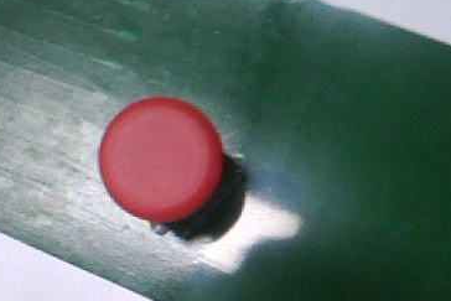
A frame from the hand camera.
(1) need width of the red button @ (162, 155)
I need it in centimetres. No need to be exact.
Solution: roughly 4 cm
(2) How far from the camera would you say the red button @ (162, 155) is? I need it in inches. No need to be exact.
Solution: roughly 7 in
